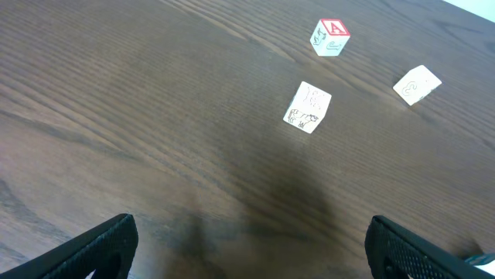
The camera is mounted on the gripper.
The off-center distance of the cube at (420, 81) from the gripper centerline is 19.2 centimeters right.
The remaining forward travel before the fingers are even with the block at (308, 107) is 13.8 centimeters.
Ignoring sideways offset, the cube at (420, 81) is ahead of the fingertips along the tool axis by 20.9 centimeters.
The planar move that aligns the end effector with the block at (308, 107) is 5.2 centimeters right and 0.1 centimeters up.
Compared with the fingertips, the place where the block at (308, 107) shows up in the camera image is higher.
